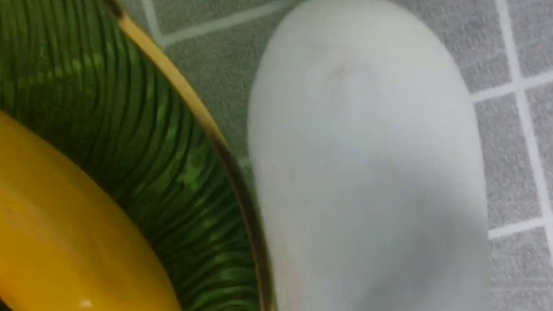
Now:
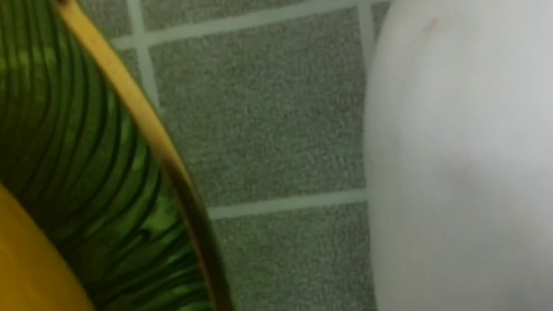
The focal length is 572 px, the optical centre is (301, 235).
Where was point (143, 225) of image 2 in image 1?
[178, 179]
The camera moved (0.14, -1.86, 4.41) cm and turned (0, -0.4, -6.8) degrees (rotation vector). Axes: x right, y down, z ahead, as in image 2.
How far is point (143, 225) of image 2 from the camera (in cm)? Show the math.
Match in image 1: (178, 179)
Lens distortion: small
Corrected for the turn = (178, 179) rotated by (0, 0.4, 6.8) degrees = (190, 165)
Parallax in y = 165 - 225 = -60 px
Pixels from centre = 165 - 235 = -70 px
Depth = (focal length × move down - pixels from centre × move ahead) / parallax = (572 × (-1.86) - (-70) × 4.41) / (-60) = (-1063.92 - (-308.7)) / (-60) = -755.22 / (-60) = 12.6 cm
